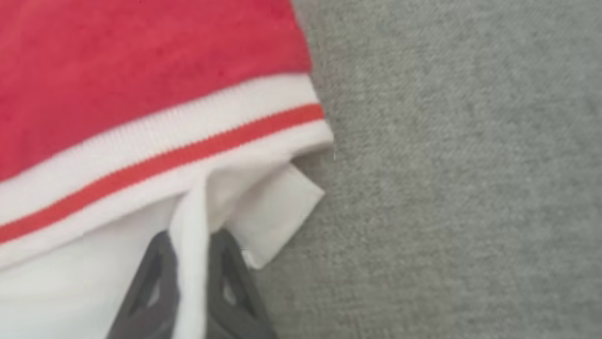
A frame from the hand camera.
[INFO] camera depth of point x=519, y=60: 0.113 meters.
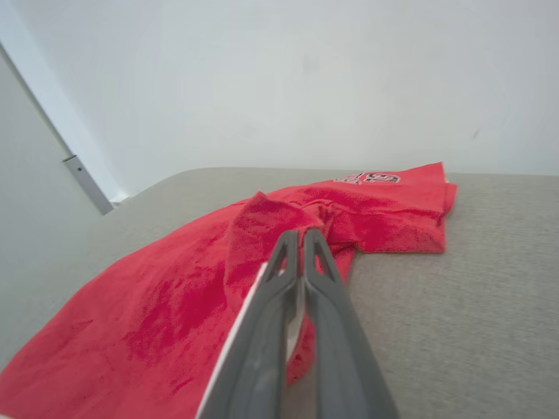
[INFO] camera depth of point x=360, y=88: 0.470 meters.
